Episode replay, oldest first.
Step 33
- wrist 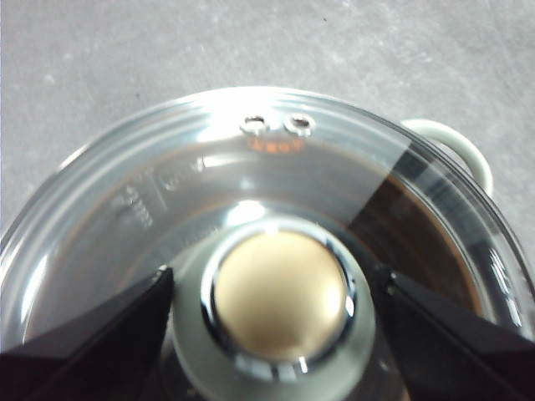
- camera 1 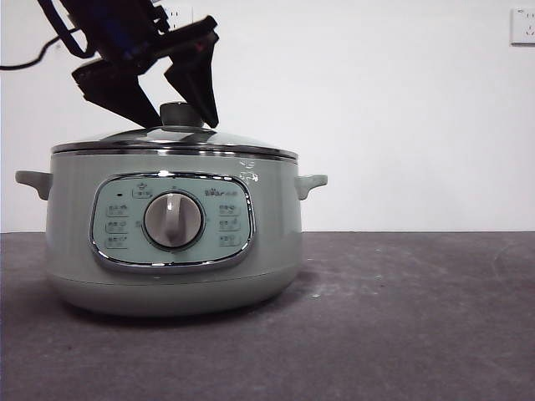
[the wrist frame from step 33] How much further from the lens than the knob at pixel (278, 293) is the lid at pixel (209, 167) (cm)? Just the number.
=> 9.2
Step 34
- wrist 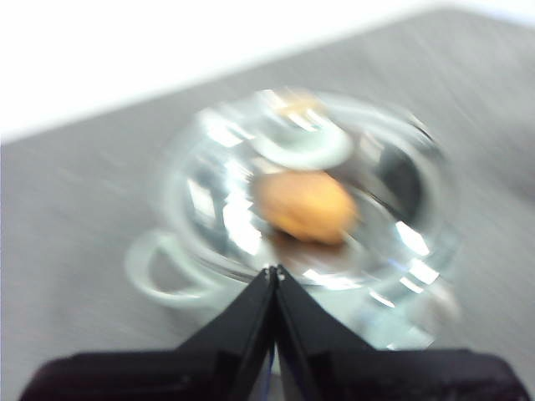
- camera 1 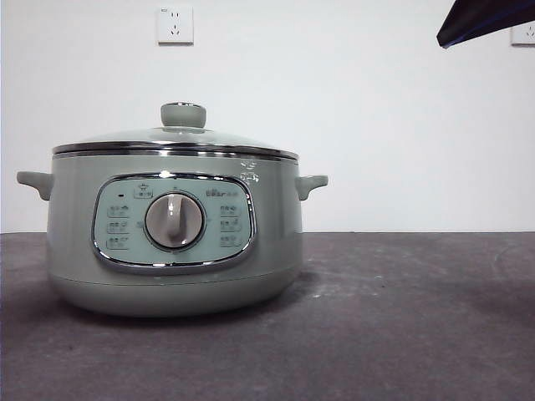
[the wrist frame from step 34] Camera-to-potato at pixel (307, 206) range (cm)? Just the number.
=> 34.3
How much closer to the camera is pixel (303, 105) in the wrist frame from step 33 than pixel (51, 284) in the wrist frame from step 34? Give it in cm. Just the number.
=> 21.4
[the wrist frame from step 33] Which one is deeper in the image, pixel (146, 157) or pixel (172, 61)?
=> pixel (172, 61)
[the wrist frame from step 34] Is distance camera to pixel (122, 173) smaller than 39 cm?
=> no
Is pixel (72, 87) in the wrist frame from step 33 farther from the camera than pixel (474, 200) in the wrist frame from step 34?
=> no
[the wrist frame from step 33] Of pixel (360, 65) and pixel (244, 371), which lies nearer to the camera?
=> pixel (244, 371)
